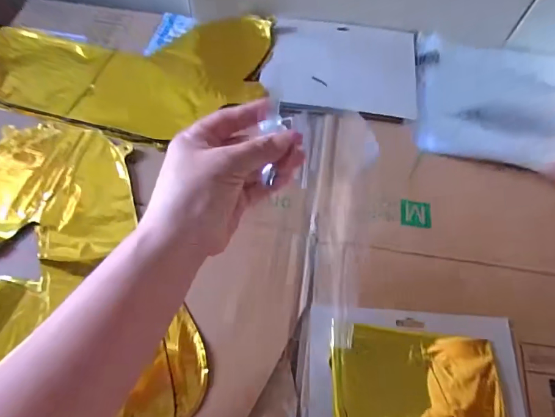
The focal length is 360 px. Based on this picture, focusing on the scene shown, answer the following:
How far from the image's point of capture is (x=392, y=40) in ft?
1.77

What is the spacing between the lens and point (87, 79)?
486mm

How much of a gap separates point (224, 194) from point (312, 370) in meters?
0.19

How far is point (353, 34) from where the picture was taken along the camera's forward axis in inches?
21.36

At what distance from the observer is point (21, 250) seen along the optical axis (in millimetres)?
367

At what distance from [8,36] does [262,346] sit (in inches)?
21.74

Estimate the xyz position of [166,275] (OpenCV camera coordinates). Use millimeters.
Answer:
(-73, 45, 234)

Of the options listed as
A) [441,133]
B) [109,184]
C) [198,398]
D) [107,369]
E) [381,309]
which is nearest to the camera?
[107,369]

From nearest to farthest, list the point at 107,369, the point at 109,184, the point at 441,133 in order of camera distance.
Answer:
the point at 107,369, the point at 109,184, the point at 441,133

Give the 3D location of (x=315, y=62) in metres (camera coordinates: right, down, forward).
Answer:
(0.053, -0.205, 0.538)

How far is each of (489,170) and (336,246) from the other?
0.21 meters

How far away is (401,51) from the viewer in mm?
533

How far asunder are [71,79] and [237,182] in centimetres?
36.7

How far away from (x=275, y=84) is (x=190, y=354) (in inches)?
14.58

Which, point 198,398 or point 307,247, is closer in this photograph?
point 198,398

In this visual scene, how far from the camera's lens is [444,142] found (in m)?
0.46

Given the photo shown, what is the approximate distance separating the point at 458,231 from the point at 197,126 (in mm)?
303

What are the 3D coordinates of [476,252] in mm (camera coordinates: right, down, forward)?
(209, 48, 390)

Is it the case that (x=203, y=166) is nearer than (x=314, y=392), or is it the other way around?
(x=203, y=166)

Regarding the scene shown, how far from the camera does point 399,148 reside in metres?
0.44

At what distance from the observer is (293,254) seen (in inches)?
15.01

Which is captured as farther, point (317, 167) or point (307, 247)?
point (317, 167)

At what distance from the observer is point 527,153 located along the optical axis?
44.4cm
